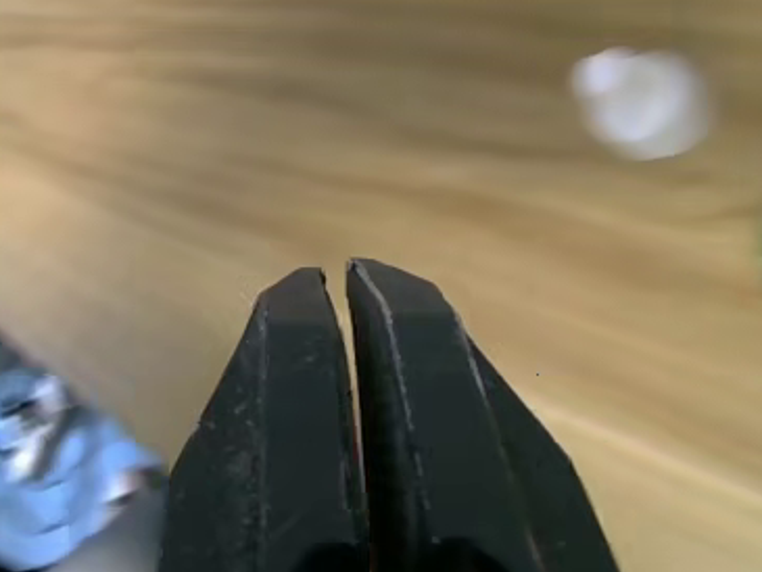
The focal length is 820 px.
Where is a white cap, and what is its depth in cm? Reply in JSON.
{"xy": [641, 99], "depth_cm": 22.7}
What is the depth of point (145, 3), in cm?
47.5
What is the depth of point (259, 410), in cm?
6.9
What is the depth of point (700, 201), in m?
0.223
